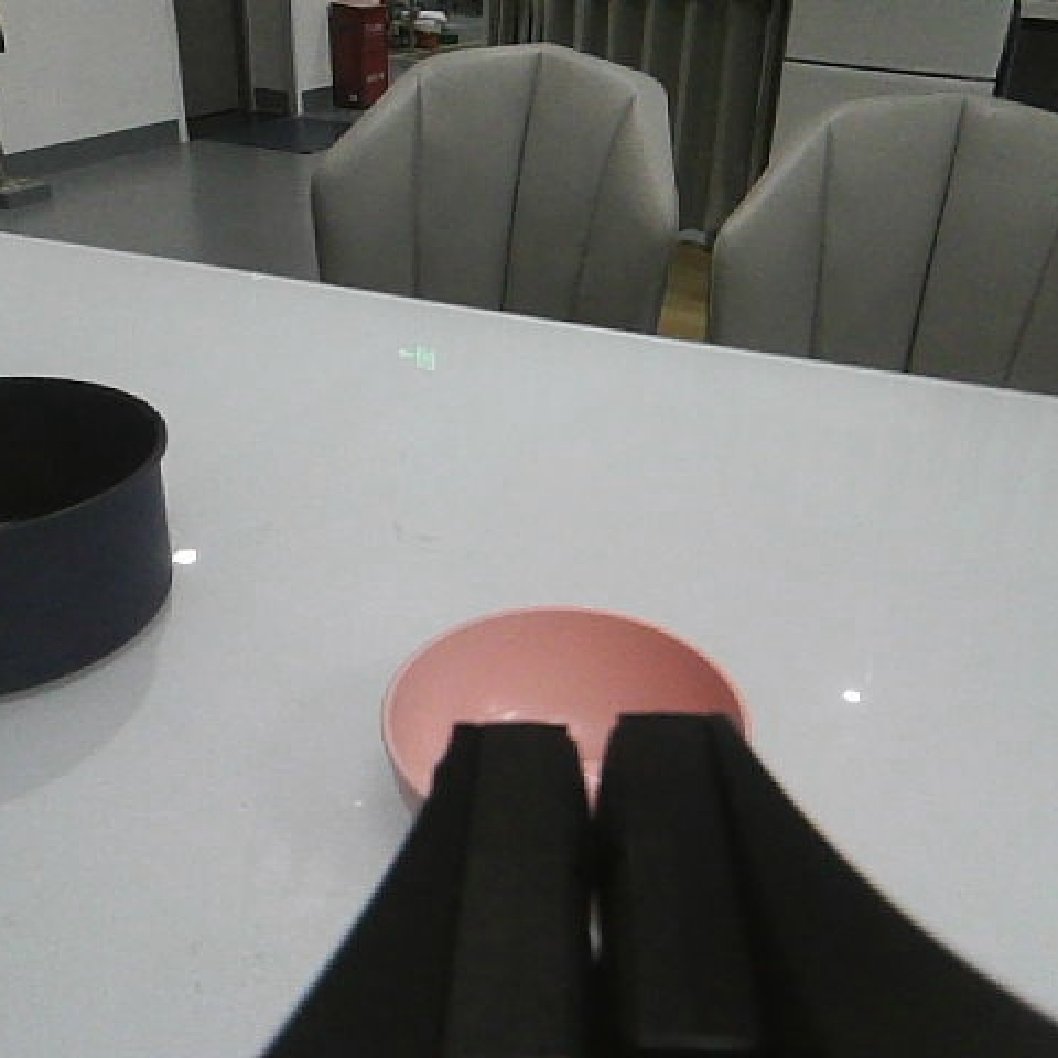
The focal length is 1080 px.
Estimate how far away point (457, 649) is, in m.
0.45
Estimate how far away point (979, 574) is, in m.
0.62
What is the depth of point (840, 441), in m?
0.77
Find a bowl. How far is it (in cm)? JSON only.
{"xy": [563, 695], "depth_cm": 46.2}
